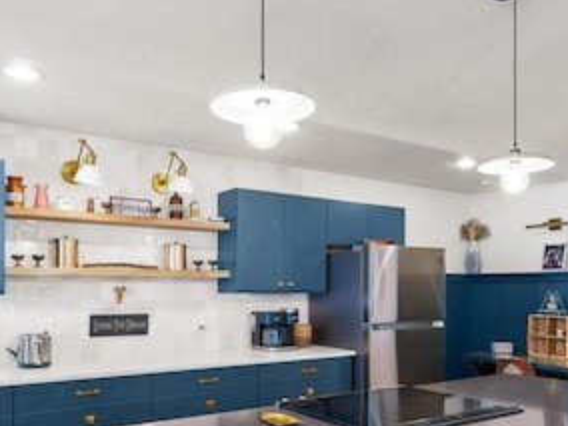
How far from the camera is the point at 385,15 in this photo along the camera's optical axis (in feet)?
9.34

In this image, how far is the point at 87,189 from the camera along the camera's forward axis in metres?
3.74

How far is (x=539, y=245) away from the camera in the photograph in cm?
572

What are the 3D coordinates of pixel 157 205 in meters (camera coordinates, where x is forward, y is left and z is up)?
(4.03, 0.91, 0.04)

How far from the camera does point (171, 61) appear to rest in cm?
288

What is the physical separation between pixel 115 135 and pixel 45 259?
93 cm

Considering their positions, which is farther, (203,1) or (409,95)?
(409,95)

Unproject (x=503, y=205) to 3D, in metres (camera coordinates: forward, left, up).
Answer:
(6.03, -2.35, 0.06)

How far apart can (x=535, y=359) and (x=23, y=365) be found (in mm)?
4179

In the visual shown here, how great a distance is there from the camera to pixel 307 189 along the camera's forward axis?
4873 millimetres

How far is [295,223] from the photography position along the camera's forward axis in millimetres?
4352

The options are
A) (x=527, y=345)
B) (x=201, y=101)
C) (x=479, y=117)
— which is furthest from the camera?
(x=527, y=345)

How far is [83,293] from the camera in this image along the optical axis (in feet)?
12.0

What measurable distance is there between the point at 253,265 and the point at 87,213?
1.22 metres

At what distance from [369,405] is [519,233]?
4372 mm

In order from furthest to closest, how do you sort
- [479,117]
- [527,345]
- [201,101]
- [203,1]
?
1. [527,345]
2. [479,117]
3. [201,101]
4. [203,1]

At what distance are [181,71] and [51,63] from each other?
0.62 metres

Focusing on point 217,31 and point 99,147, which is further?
point 99,147

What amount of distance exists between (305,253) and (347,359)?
0.89 metres

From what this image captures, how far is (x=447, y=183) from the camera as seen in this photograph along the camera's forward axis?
18.5 feet

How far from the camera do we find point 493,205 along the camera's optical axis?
20.0 feet

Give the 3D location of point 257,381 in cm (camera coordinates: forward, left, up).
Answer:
(367, 18, -115)

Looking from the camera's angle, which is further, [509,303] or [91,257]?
[509,303]
